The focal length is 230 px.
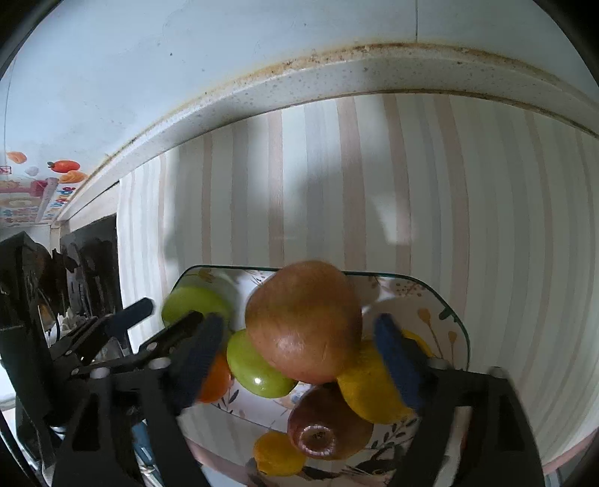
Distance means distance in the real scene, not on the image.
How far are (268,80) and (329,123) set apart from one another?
6.0 cm

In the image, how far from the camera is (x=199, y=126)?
0.638 feet

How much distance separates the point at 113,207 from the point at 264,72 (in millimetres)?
346

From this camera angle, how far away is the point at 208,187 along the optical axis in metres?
0.213

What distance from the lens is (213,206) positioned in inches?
8.35

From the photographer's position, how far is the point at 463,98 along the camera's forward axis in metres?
0.119

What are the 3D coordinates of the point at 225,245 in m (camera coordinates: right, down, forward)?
(-0.068, -0.008, 0.209)

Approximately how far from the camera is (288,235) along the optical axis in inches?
7.31

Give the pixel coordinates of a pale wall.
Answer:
(187,56)

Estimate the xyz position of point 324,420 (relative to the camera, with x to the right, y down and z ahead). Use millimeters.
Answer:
(17, 108, 122)

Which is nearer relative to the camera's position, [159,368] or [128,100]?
[159,368]

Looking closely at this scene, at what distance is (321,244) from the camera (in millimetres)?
176

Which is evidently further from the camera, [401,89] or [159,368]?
[401,89]

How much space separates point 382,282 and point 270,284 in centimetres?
6.8

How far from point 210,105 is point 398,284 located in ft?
0.678

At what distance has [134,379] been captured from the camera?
0.063 m

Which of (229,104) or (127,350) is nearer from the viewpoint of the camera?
(229,104)

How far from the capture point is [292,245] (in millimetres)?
185
